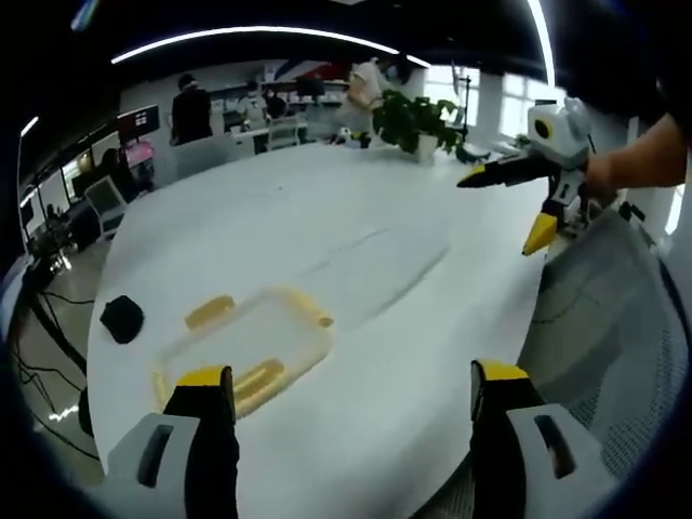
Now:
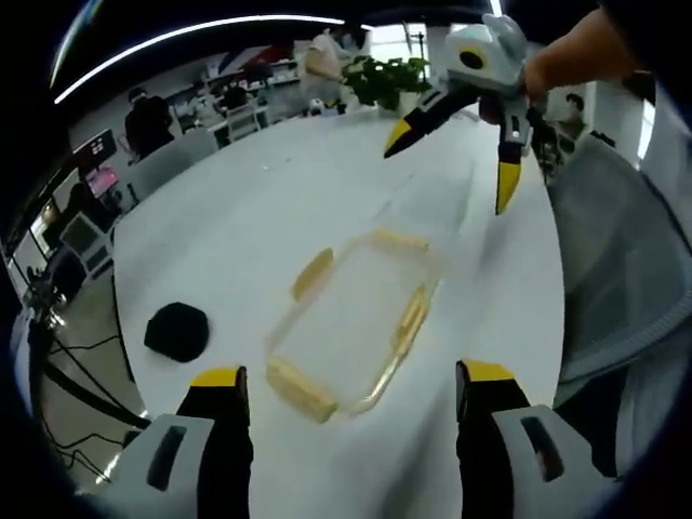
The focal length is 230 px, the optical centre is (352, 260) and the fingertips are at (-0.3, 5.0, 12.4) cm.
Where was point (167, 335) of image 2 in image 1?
[114, 318]
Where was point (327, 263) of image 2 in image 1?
[224, 307]
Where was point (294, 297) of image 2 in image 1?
[188, 327]
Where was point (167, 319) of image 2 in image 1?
[117, 307]
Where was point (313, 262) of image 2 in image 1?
[208, 303]
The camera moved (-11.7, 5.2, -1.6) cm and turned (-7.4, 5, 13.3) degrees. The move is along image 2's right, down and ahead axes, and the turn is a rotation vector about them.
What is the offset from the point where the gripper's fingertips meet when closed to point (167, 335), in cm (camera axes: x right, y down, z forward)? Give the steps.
Match in image 1: (114, 318)
Lens distortion: too large to triangulate
Depth by eye ≈ 17.2 cm
Right of the camera ≈ -19.4 cm
Down from the camera ≈ 7.9 cm
From the fingertips = (right, down, depth) - fingertips = (-19.4, 7.9, 17.2) - (-0.3, 5.0, 12.4) = (-19.1, 2.9, 4.8) cm
Would closing now pinch that exact spot? no
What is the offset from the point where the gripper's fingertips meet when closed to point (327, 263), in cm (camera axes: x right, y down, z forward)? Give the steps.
Match in image 1: (224, 307)
Lens distortion: too large to triangulate
Depth by eye ≈ 22.7 cm
Right of the camera = (x - centre x) × depth / focal length = (327 - 352) × 22.7 / 230 = -2.5 cm
Down from the camera = (y - centre y) × depth / focal length = (263 - 260) × 22.7 / 230 = 0.3 cm
From the fingertips = (right, down, depth) - fingertips = (-2.5, 0.3, 22.7) - (-0.3, 5.0, 12.4) = (-2.2, -4.7, 10.3) cm
Would closing now pinch that exact spot? no
